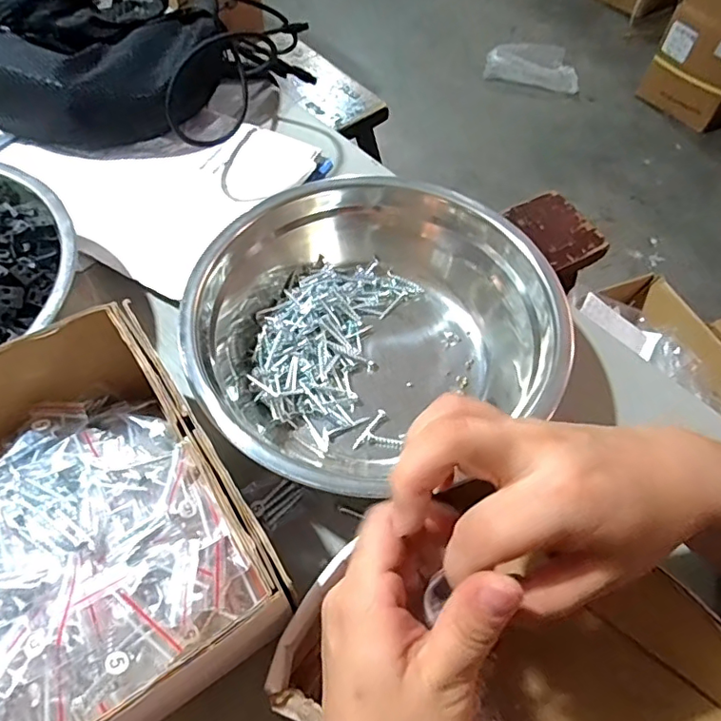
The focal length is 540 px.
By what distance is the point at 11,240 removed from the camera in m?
0.375

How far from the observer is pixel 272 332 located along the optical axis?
1.310 ft

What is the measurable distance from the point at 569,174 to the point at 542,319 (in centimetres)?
158.3

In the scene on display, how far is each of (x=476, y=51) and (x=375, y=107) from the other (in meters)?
1.081

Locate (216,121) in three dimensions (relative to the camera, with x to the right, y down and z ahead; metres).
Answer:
(-0.145, -0.241, 0.541)

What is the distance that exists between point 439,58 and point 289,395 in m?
1.914

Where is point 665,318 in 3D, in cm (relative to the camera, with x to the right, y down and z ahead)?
(46.9, -6.5, 82.5)

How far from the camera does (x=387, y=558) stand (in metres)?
0.223

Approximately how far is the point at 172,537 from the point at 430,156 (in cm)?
187.3

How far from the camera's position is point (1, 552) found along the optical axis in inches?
10.59

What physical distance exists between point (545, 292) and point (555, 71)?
1952mm

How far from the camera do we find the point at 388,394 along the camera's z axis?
40.1 cm

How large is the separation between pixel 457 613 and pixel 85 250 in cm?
40.7

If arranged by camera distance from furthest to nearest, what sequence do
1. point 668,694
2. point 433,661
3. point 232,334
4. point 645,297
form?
point 645,297
point 232,334
point 668,694
point 433,661

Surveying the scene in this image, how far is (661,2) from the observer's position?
6.860 ft

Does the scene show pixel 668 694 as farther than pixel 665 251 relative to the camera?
No

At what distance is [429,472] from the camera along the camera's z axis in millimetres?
204

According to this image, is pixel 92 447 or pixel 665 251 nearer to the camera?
pixel 92 447

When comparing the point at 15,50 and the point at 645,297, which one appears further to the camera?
the point at 645,297

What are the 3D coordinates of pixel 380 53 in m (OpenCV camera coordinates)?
(0.074, -1.117, 1.952)

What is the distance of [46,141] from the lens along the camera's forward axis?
0.515m

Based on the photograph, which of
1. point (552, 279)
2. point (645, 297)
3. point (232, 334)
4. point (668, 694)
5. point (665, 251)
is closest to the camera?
point (668, 694)

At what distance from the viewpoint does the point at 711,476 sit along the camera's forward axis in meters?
0.237
